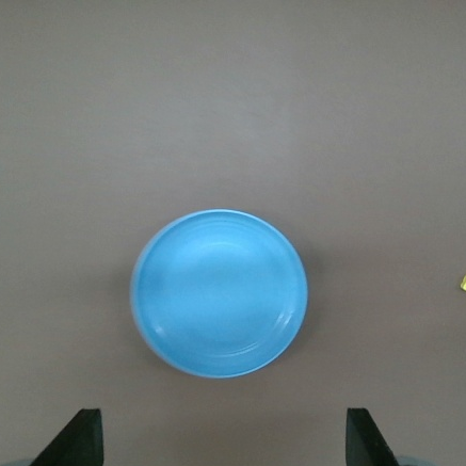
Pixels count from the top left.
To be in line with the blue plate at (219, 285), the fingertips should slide 3 centimetres to the left.
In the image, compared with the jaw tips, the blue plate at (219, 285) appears higher.
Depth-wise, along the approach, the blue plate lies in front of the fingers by 32 centimetres.
